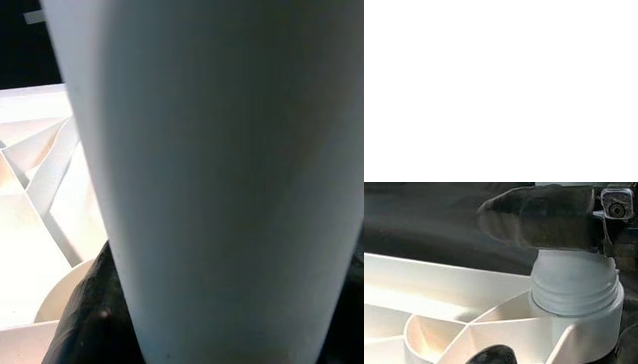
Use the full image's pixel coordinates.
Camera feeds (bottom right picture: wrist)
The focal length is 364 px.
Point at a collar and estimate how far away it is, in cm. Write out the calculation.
Location: (575, 286)
Opposite edges: (532, 283), (619, 285)
Apparent size = √((619 − 532)² + (285 − 283)²) = 87 px
True size ≈ 4.8 cm
Distance = focal length × true size ÷ apparent size = 364 × 4.8 ÷ 87 = 20.1 cm
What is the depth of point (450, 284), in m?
0.24
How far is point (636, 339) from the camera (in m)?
0.09
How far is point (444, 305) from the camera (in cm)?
24.0
